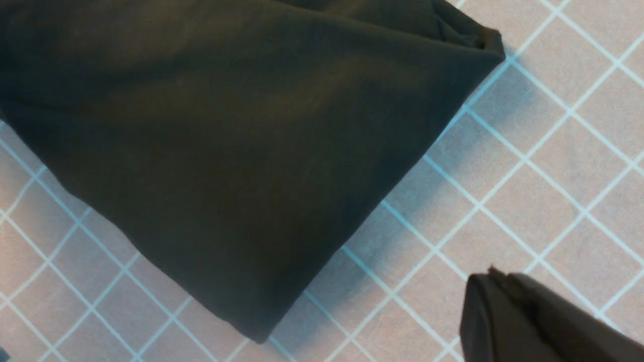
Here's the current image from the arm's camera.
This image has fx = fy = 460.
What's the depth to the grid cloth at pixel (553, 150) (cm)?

28.2cm

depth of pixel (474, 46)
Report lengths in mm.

274mm

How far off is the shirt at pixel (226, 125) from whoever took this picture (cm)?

29.5cm

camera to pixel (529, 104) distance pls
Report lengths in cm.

28.4cm

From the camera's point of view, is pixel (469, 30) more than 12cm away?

yes

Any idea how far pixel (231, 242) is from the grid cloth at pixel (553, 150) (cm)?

21.0cm

